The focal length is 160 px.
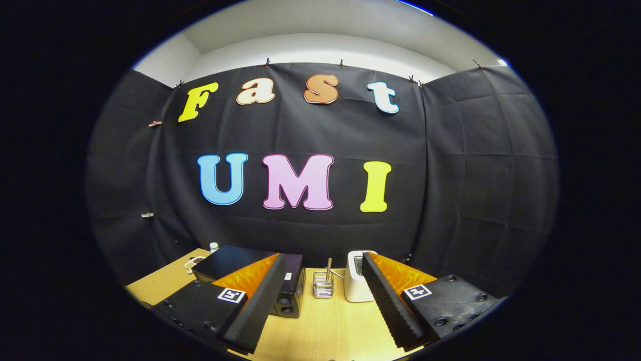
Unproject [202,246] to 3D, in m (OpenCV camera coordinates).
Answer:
(-0.794, 0.446, 0.775)

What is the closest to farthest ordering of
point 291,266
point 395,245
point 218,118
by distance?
point 291,266 → point 218,118 → point 395,245

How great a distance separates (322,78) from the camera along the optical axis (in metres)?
0.749

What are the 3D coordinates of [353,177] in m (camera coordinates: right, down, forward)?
(0.148, -0.057, 0.828)

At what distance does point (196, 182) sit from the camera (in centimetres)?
74.7

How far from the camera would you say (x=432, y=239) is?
2.601ft

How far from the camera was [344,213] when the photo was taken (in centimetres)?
83.9

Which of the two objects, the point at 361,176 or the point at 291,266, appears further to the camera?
the point at 361,176

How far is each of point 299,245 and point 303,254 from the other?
0.233 ft

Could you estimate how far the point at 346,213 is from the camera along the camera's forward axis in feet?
2.758

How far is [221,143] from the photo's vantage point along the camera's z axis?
29.32 inches

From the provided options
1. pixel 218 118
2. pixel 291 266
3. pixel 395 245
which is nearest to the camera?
pixel 291 266

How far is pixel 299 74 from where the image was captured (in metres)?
0.730

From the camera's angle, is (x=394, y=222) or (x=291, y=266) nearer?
(x=291, y=266)

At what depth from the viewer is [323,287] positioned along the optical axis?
50.6cm

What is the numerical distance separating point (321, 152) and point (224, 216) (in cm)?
67.1

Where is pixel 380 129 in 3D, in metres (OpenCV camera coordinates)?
(0.309, -0.363, 0.817)

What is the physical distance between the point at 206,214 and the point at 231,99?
31.28 inches

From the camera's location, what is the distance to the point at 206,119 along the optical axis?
2.337ft

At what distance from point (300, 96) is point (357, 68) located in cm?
45.2

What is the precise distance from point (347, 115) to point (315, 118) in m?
0.175

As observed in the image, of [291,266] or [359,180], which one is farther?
[359,180]

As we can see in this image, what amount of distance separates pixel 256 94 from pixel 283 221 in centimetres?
83.3
